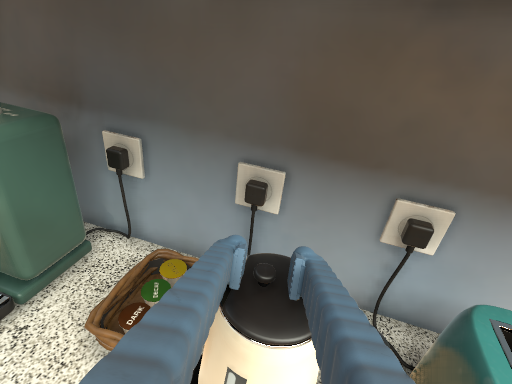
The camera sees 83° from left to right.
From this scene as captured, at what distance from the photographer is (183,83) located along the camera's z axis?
0.471 m

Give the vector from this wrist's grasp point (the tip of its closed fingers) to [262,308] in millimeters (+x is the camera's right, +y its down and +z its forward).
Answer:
(-5, 39, -13)

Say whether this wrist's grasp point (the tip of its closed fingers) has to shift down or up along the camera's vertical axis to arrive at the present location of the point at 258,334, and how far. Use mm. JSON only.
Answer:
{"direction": "down", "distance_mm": 54}

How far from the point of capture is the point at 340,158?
0.449m

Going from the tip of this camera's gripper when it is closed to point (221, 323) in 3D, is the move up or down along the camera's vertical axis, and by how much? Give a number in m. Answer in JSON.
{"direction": "down", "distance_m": 0.057}

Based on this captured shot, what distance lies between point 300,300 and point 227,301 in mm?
74

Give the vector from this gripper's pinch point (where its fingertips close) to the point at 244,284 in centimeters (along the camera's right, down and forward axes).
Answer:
(-2.4, 2.3, 1.3)

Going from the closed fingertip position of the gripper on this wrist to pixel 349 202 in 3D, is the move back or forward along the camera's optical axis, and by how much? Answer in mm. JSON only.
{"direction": "forward", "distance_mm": 185}

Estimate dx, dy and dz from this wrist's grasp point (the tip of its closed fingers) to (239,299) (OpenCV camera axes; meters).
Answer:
(-0.028, 0.033, -0.005)

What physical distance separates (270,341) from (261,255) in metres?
0.108

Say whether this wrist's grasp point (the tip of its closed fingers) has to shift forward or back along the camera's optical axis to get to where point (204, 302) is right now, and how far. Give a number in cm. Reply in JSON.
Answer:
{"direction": "back", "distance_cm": 15.6}

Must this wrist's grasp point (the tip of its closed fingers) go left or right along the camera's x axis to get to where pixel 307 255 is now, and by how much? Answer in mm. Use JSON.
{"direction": "right", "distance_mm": 38}

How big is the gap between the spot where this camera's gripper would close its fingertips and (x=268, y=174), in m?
0.222

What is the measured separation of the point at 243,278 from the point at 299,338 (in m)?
0.084

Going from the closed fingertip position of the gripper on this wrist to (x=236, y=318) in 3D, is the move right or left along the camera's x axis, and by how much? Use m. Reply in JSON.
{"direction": "left", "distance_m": 0.030}

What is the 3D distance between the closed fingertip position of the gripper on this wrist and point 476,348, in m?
0.245

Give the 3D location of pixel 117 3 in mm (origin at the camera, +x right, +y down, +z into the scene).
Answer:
(-213, -289, 444)

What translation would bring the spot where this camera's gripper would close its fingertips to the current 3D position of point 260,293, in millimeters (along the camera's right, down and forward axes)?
(-7, 29, 2)

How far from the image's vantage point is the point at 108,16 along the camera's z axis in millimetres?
458

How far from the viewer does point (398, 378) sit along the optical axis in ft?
0.319
